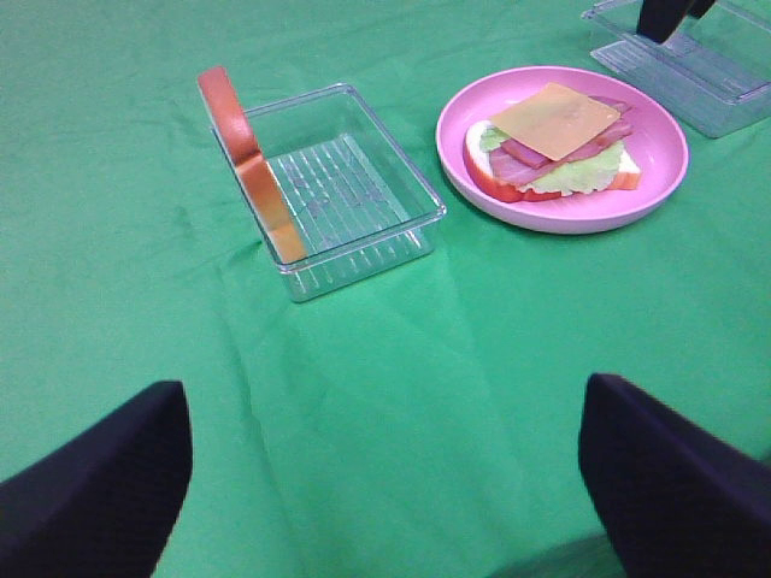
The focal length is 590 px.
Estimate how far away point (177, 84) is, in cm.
64.1
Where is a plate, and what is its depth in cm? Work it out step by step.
Pixel: (657, 145)
Opposite edges: (437, 149), (687, 149)
Span in pixels = 687 - 437 = 250 px
Real span ≈ 20.8 cm
Distance = focal length × real span / span in pixels = 590 × 20.8 / 250 = 49.1 cm
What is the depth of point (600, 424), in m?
0.11
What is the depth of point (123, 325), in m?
0.44
